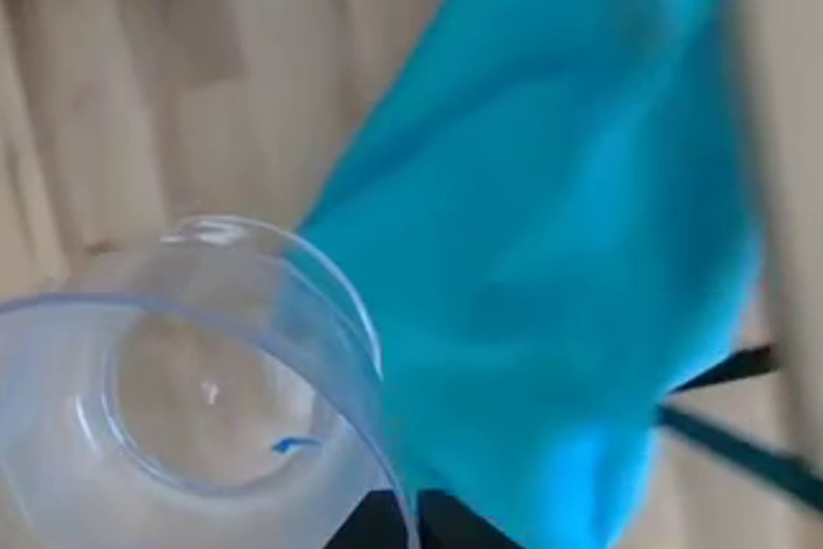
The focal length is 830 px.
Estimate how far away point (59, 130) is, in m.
0.318
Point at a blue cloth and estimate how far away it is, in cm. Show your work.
Location: (529, 219)
Endpoints: (369, 118), (735, 324)
Size in the image = √((735 − 369)² + (324 − 118)²) = 420 px
Real size ≈ 15.0 cm
Depth = focal length × real size ÷ size in the image = 830 × 15.0 ÷ 420 = 29.6 cm
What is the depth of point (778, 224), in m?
0.177
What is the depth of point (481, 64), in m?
0.298
